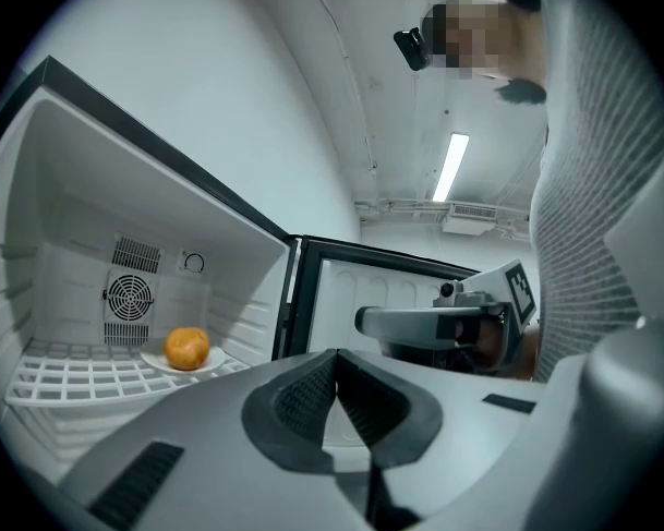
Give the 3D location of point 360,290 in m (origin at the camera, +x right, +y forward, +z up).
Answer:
(0.050, 0.287, -0.045)

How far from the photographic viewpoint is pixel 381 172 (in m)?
2.348

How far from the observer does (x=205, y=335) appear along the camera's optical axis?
0.709 feet

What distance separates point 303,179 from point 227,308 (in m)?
1.451

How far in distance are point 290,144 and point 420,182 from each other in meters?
2.139

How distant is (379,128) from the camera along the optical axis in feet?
5.514

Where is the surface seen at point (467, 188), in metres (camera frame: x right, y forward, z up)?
(2.298, 2.191, 1.334)

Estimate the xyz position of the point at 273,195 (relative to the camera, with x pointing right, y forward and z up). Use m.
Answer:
(-0.432, 1.122, 0.514)

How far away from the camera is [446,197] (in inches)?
76.96

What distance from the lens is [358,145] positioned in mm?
1872

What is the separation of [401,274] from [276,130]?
1.388 meters

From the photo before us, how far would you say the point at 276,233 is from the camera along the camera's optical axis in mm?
267

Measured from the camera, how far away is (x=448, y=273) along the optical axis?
294mm

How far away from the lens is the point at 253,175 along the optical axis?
0.928m

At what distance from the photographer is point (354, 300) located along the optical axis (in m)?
0.283

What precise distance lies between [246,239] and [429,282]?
13.42 inches

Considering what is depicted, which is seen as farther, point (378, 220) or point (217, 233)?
point (378, 220)

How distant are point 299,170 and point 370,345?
1527 millimetres

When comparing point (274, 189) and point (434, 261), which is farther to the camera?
point (274, 189)

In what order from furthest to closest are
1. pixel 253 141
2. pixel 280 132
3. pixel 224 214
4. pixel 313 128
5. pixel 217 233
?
1. pixel 313 128
2. pixel 280 132
3. pixel 253 141
4. pixel 217 233
5. pixel 224 214

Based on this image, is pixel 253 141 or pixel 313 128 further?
pixel 313 128

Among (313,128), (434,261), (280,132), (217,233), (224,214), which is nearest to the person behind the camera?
(224,214)

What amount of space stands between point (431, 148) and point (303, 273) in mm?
2576
